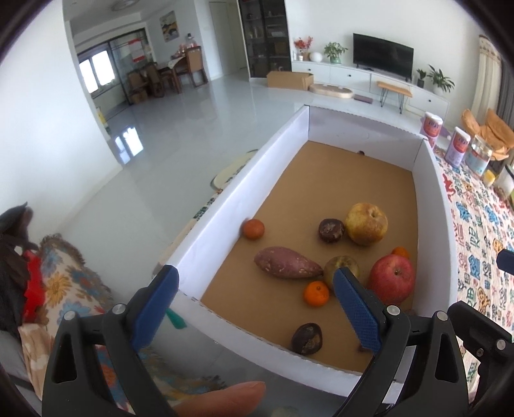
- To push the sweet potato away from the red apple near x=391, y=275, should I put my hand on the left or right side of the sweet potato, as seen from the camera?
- Right
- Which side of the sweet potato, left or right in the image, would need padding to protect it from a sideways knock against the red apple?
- Right
